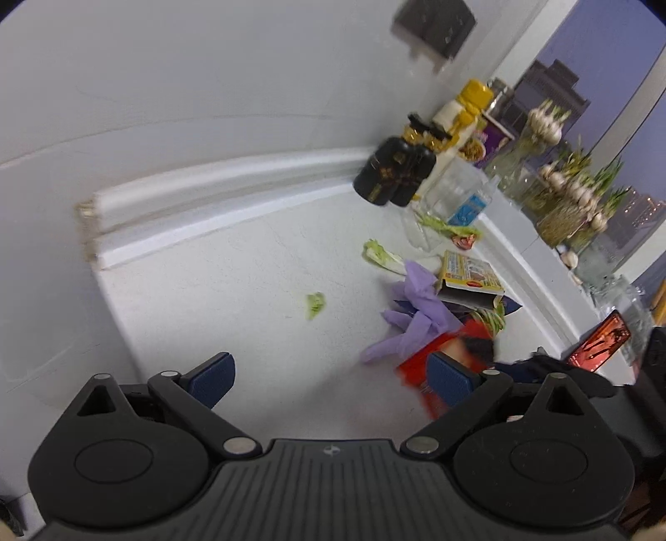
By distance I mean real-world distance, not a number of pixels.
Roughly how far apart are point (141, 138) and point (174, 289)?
0.123 meters

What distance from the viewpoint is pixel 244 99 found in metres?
0.219

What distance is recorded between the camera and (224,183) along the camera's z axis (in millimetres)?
268

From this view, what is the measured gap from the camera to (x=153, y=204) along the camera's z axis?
0.721 ft

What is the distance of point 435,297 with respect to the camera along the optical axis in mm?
294

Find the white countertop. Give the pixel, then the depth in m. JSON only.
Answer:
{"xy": [249, 271], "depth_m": 0.275}

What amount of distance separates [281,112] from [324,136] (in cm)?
9.0

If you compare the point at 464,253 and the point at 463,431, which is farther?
the point at 464,253

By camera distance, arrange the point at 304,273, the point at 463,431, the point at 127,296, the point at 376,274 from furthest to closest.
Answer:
the point at 376,274 → the point at 304,273 → the point at 127,296 → the point at 463,431

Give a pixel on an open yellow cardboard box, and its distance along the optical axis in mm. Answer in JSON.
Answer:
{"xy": [468, 276], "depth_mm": 317}

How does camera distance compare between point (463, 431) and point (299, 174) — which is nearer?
point (463, 431)

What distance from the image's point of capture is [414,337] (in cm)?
26.6

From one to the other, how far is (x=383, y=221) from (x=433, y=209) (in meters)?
0.135

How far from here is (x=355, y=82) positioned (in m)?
0.292

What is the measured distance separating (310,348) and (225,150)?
7.57 inches

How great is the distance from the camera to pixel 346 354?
26.7cm

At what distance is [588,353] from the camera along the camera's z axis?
0.427 m

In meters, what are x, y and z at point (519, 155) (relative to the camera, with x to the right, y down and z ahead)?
(0.366, -0.241, 0.477)

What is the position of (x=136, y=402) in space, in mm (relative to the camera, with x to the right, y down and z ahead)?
(-62, 39, 78)
